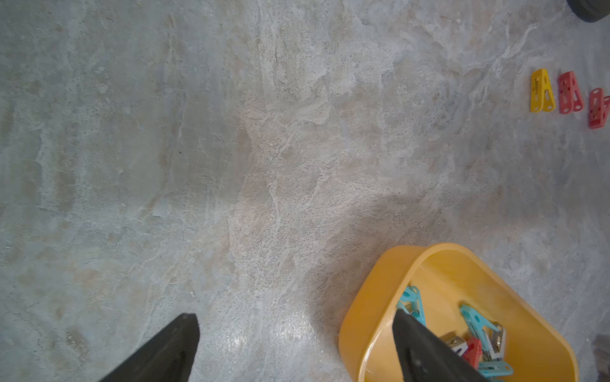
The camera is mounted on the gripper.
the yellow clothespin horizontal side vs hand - right
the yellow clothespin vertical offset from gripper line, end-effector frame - up by 6.8 centimeters
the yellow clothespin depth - 29.9 centimeters
